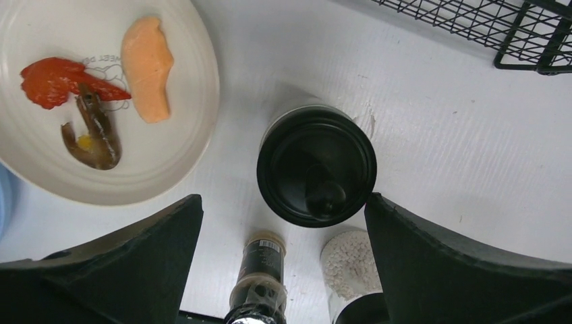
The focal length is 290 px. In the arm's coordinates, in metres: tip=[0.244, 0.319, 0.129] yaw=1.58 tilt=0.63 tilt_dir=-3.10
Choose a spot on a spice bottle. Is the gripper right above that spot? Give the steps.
Spice bottle: pixel (260, 283)
Spot straight below the gripper: (283, 199)
Offset right in the picture ≈ -0.018 m
Offset up in the picture ≈ -0.074 m
Picture right, in the arm's axes = (cos(yaw), sin(yaw)) = (cos(1.58), sin(1.58)) = (-0.009, 1.000)
Picture up, in the arm's axes = (-sin(yaw), cos(yaw)) = (-1.000, -0.009)
Move = offset right × picture right + offset up × picture up = -0.018 × (-0.009, 1.000) + (-0.074) × (-1.000, -0.009) = (0.074, -0.017) m
Goal = tip + move = (0.244, 0.319) + (0.074, -0.017) = (0.318, 0.302) m
Distance to move = √(0.074² + (-0.017)²) = 0.076 m
Lined up (within 0.02 m)? 0.076 ≥ 0.02, so no
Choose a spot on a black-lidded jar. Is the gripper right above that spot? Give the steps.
Black-lidded jar: pixel (316, 165)
Spot straight below the gripper: (283, 199)
Offset right in the picture ≈ 0.016 m
Offset up in the picture ≈ 0.020 m
Picture right, in the arm's axes = (cos(yaw), sin(yaw)) = (cos(1.58), sin(1.58)) = (-0.009, 1.000)
Picture up, in the arm's axes = (-sin(yaw), cos(yaw)) = (-1.000, -0.009)
Move = offset right × picture right + offset up × picture up = 0.016 × (-0.009, 1.000) + 0.020 × (-1.000, -0.009) = (-0.020, 0.016) m
Goal = tip + move = (0.244, 0.319) + (-0.020, 0.016) = (0.224, 0.335) m
Distance to move = √((-0.020)² + 0.016²) = 0.026 m
Lined up (within 0.02 m)? 0.026 ≥ 0.02, so no
